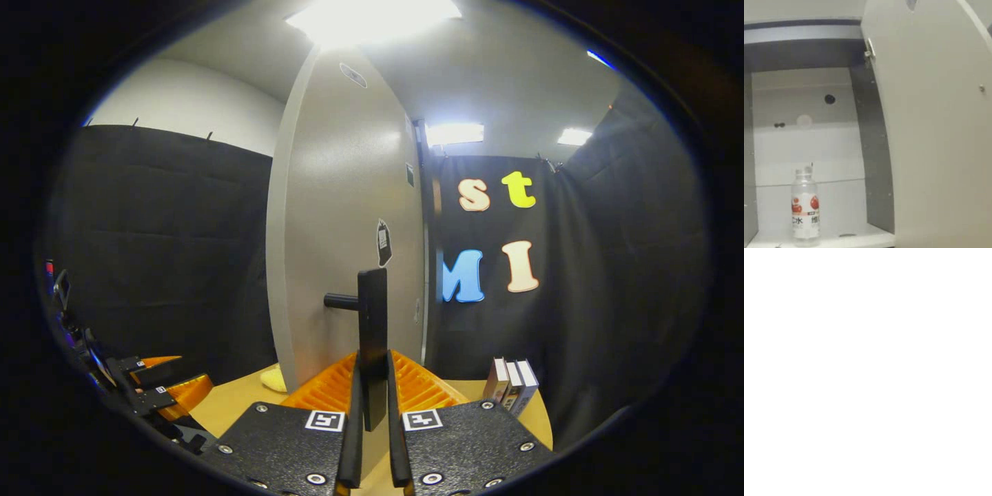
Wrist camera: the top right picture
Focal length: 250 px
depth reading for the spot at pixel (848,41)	27.5 inches
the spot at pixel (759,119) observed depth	31.8 inches
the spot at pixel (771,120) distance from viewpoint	32.2 inches
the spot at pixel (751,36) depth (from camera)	23.5 inches
